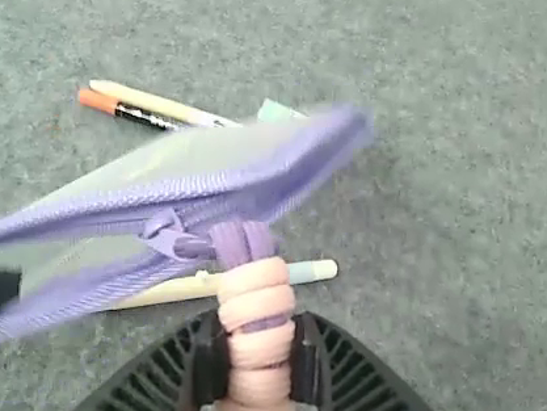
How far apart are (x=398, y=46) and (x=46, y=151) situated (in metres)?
0.252

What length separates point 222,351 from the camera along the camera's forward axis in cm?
12.4

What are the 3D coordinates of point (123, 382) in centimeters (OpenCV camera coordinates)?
(-2.6, 3.1, 10.4)

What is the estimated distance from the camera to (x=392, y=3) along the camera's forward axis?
45.4 cm

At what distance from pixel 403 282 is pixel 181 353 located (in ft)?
0.828

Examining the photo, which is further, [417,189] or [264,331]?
[417,189]

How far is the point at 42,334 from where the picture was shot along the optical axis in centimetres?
32.0

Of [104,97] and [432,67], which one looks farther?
[432,67]

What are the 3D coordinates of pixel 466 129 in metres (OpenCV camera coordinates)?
(0.133, -0.053, 0.406)

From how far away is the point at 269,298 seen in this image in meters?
0.128

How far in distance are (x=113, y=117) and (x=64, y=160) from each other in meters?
0.042

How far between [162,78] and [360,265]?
0.598 feet

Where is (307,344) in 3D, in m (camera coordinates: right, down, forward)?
(0.007, 0.028, 0.119)

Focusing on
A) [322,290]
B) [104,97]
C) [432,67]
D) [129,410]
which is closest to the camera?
[129,410]

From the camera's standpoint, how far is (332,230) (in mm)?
362

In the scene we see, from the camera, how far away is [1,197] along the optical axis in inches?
13.96

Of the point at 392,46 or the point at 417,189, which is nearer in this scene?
the point at 417,189

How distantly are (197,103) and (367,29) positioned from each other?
141mm

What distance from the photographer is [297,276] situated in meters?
0.343

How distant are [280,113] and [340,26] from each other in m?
0.091

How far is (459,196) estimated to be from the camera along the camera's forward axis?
1.248 feet

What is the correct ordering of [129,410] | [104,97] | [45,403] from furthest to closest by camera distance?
[104,97] → [45,403] → [129,410]

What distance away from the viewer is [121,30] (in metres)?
0.419
